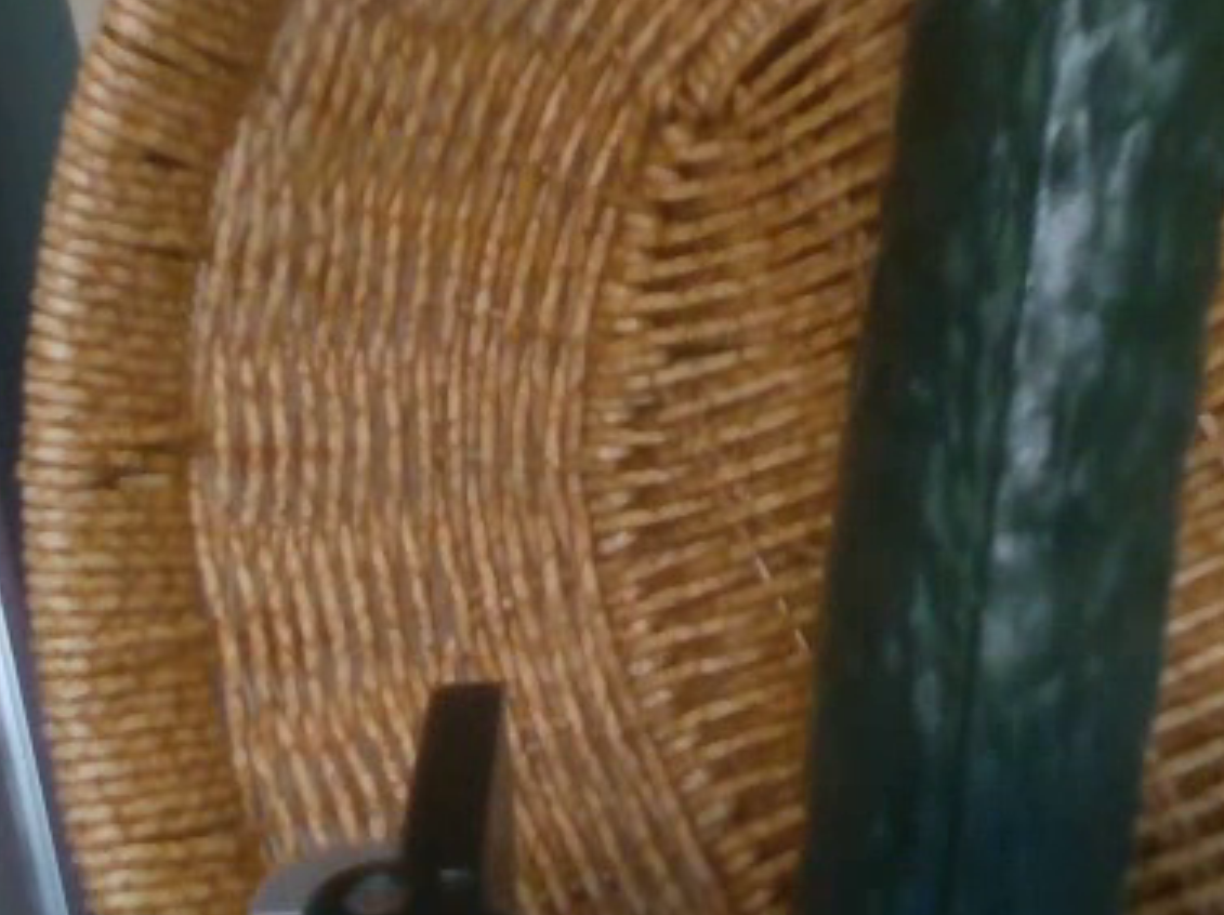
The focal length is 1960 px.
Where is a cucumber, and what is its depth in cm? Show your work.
Pixel: (1040, 397)
Edges: (873, 303), (1206, 356)
Size in the image = √((1206 − 873)² + (356 − 303)²) = 337 px
Actual size ≈ 3.5 cm
Distance = focal length × actual size ÷ size in the image = 1960 × 3.5 ÷ 337 = 20.4 cm
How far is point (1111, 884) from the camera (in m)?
0.206
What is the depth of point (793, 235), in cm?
25.8
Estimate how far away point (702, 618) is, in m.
0.262
